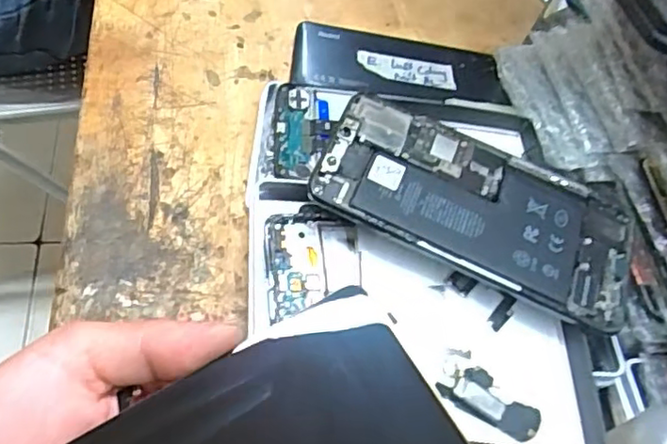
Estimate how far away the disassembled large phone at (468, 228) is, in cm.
30.8
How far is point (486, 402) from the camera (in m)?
0.266
